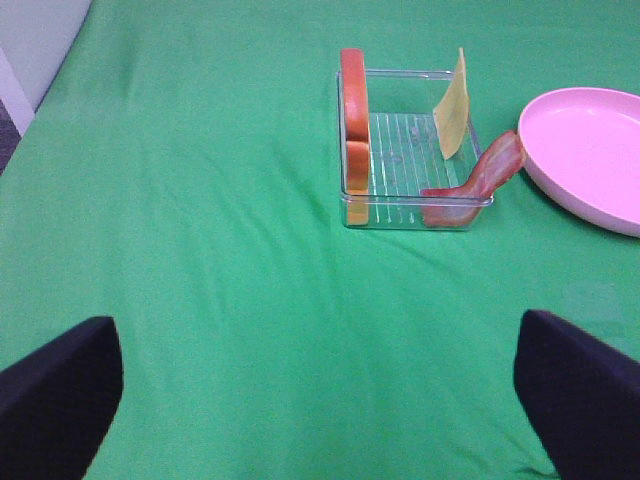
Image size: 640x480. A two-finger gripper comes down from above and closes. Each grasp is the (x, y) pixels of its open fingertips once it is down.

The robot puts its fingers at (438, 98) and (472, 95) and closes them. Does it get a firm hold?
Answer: Yes

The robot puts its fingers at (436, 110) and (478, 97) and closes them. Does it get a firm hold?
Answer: Yes

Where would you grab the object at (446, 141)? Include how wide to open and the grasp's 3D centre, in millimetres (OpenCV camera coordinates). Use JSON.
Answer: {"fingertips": [[429, 97], [483, 106]], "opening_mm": 54, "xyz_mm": [140, -118, 502]}

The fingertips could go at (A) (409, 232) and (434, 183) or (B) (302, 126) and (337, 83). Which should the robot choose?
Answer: A

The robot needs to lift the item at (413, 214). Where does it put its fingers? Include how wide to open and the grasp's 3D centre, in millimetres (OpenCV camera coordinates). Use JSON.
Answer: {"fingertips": [[409, 237], [422, 181]], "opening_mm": 72, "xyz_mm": [90, -10, 453]}

